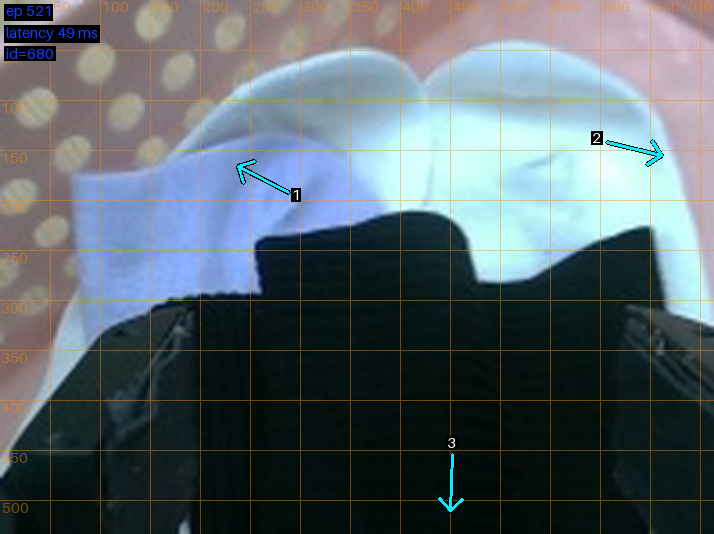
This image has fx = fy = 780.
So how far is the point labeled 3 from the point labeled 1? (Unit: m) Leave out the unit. 0.114
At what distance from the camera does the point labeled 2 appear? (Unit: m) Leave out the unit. 0.204
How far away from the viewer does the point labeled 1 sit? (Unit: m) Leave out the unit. 0.195
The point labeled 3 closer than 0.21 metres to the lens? Yes.
